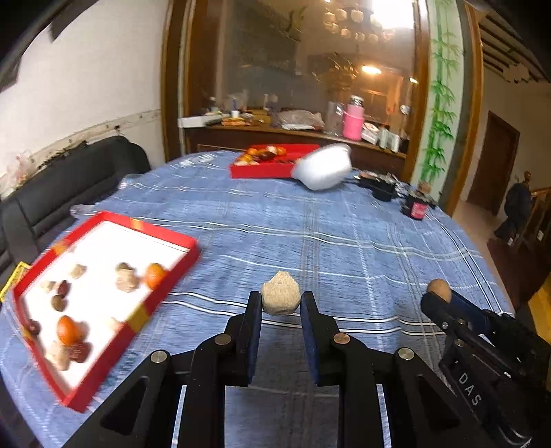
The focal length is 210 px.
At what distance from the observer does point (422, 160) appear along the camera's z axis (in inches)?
29.42

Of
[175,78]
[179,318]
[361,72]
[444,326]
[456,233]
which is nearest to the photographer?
[444,326]

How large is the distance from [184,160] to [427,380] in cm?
75.6

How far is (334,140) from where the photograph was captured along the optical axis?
0.746 metres

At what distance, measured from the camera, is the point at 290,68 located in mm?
790

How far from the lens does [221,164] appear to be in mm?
599

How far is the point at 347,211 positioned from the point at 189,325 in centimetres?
34.9

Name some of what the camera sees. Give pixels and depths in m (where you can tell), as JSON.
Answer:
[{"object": "white floor", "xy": [103, 248], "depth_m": 0.264}, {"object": "blue plaid tablecloth", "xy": [327, 241], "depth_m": 0.322}, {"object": "tilted white bowl", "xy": [324, 169], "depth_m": 0.406}, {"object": "black sofa", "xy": [69, 179]}]

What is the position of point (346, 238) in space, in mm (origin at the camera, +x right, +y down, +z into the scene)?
(112, -10, 331)

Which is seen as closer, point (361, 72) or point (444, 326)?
point (444, 326)

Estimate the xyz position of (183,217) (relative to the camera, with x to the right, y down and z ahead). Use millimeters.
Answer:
(-168, -49, 354)

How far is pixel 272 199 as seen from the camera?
1.396 feet

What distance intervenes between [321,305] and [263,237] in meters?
0.139

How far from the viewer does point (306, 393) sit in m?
0.145

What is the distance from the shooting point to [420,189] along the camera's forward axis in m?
0.380

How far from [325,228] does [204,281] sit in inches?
8.40

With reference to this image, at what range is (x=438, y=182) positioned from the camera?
758 mm

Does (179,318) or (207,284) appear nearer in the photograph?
(179,318)
